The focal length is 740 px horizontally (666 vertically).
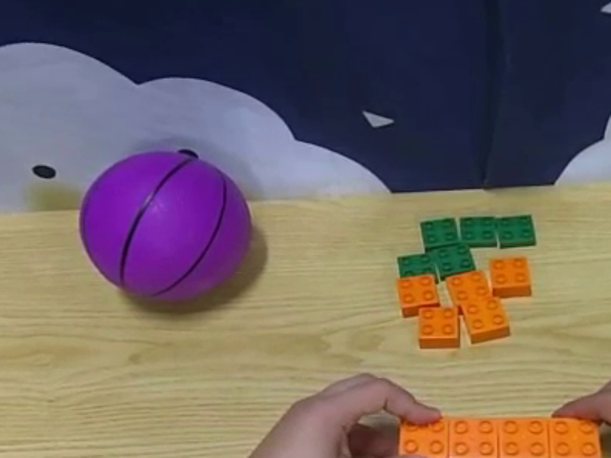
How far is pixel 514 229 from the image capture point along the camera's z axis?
0.620 meters

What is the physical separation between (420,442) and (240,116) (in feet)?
1.107

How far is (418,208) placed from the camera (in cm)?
66.6

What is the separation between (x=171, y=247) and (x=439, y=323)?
21.2 centimetres

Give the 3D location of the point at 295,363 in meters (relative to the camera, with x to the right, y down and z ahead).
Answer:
(-0.008, 0.119, 0.586)

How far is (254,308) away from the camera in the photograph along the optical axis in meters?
0.638

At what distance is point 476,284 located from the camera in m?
0.577

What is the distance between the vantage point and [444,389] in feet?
1.780

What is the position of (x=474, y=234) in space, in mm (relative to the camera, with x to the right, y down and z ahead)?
(145, 5, 626)

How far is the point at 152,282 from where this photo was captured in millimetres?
584

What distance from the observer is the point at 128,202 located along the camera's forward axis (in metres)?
0.579

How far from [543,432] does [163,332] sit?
33.8 centimetres

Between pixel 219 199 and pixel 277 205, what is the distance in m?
0.124

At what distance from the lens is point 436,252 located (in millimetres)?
618

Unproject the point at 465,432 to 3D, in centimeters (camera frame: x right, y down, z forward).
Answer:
(10.1, 14.3, 44.6)

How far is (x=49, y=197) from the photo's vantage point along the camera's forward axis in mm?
742

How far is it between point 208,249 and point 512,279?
0.241 m
